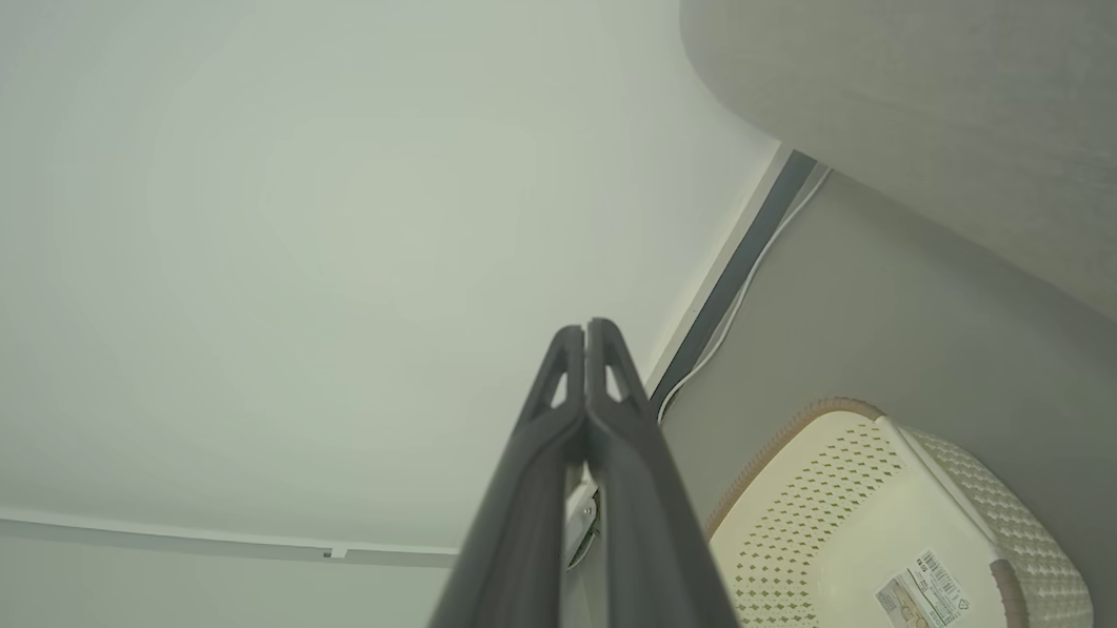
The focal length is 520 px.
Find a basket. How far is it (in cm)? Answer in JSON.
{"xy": [871, 531], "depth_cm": 52.4}
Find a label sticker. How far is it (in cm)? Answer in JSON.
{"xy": [922, 598], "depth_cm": 46.2}
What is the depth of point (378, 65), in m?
0.571
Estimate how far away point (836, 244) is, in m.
0.681
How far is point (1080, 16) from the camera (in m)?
0.143
